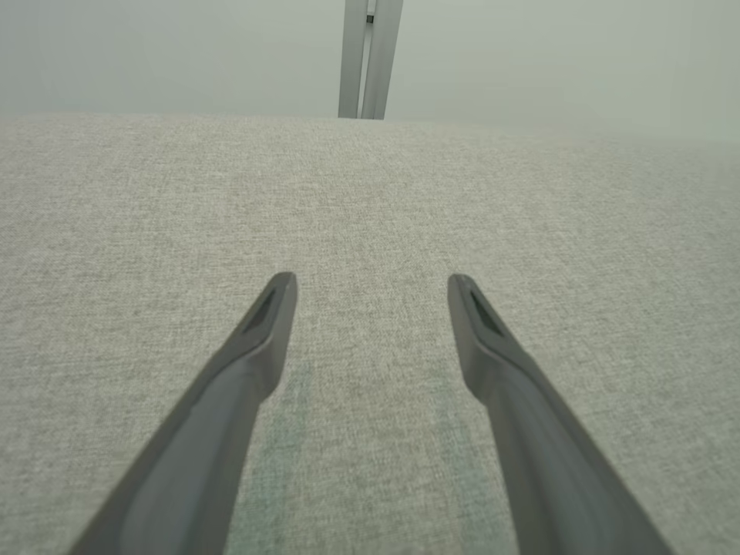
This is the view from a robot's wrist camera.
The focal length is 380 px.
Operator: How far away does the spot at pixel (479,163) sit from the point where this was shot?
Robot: 10.3 inches from the camera.
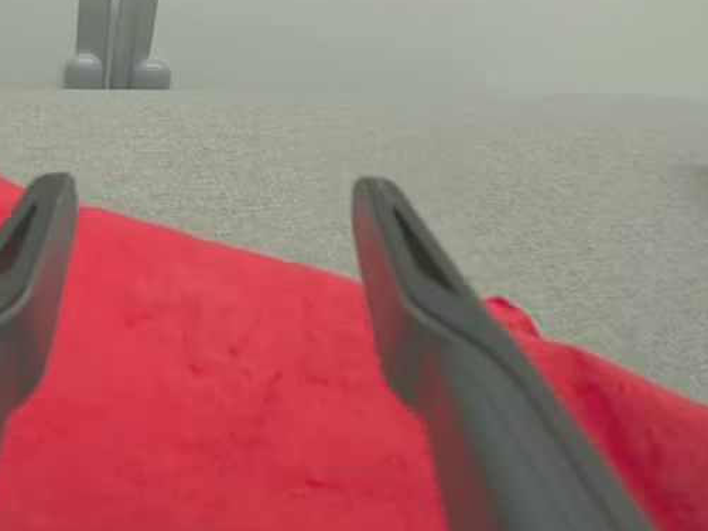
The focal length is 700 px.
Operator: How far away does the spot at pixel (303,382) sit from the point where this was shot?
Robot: 8.8 inches from the camera.
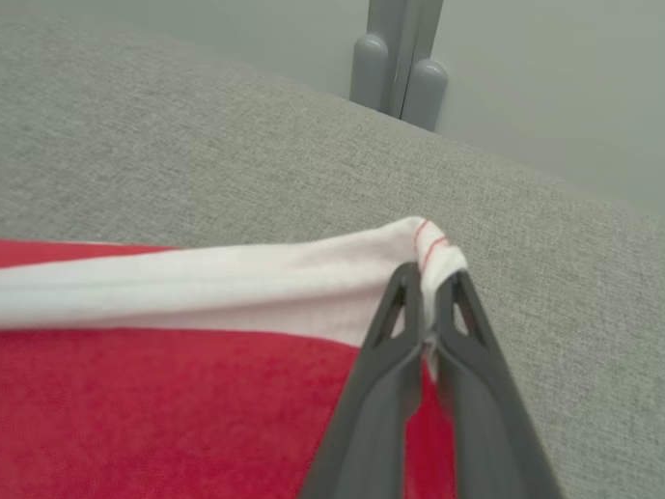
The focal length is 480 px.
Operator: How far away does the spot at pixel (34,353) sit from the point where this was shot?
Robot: 5.7 inches from the camera.
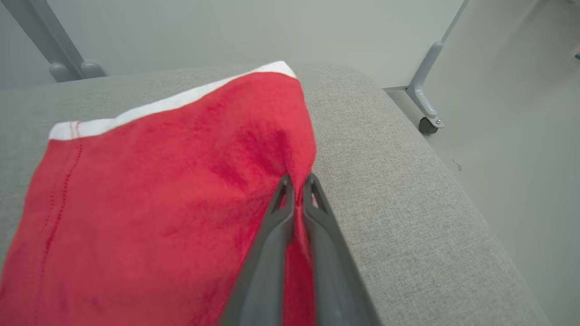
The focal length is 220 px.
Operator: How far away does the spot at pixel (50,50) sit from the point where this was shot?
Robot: 17.4 inches from the camera.
